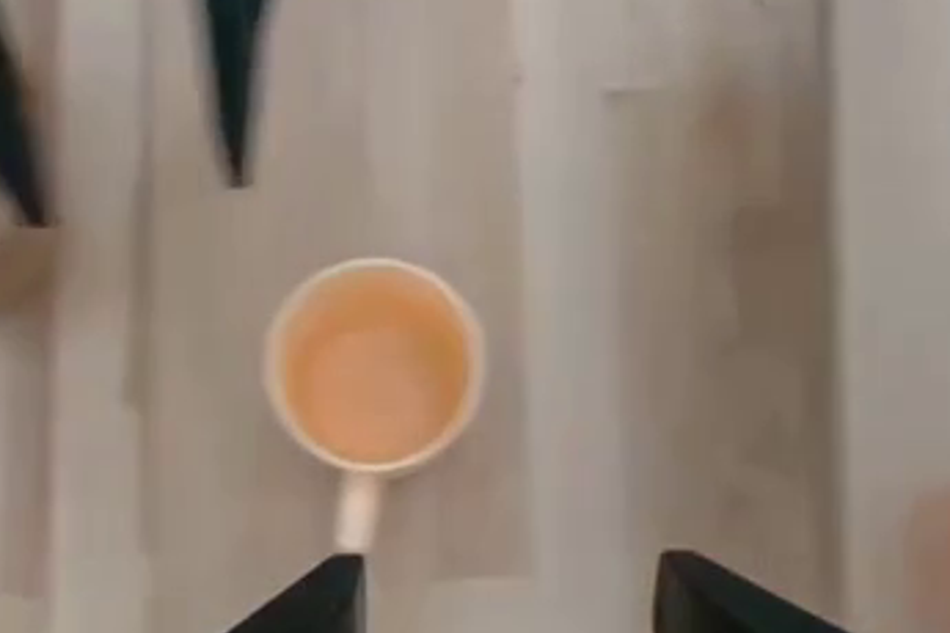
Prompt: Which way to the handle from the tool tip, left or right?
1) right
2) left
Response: 2

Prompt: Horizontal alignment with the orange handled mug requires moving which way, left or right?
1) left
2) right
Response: 1

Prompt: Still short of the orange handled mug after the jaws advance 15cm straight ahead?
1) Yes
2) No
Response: 1

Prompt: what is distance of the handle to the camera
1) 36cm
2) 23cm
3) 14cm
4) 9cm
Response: 1

